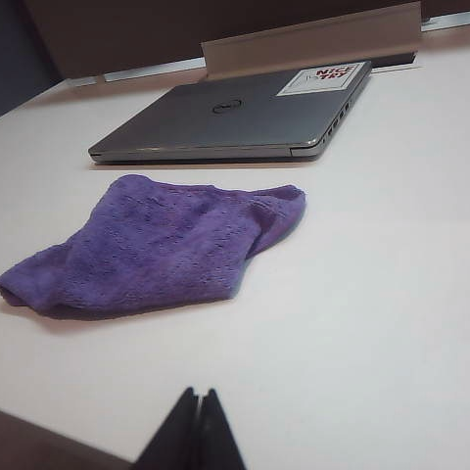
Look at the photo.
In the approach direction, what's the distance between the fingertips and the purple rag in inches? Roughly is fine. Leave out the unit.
10

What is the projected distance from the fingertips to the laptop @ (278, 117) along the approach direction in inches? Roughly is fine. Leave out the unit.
17

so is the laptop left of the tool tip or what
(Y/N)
N

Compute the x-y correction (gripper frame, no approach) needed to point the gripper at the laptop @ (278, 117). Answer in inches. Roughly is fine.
2 right; 3 down

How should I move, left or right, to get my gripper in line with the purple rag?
left

